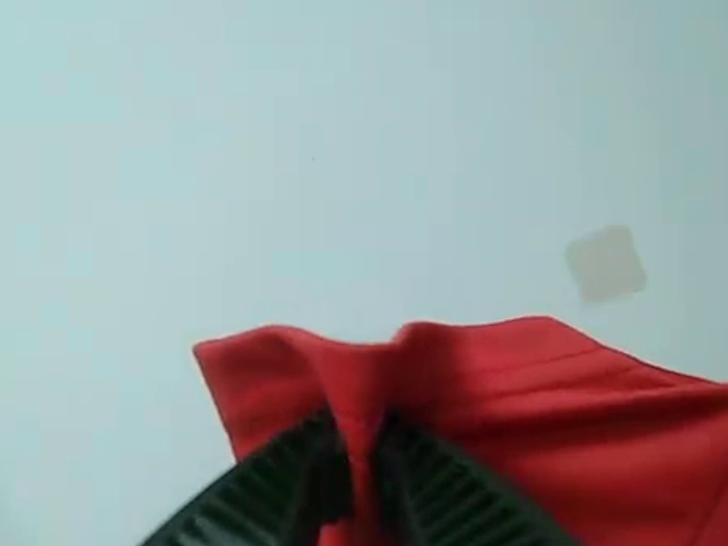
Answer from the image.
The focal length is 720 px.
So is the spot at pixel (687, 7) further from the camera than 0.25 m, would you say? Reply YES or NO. YES
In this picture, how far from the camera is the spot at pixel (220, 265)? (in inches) roughly 22.6 in
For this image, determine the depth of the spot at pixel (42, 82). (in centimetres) roughly 59.8 cm
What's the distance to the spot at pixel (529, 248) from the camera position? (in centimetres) roughly 52.7 cm
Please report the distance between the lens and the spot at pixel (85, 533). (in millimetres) roughly 608 mm
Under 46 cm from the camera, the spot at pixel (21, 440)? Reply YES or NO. NO
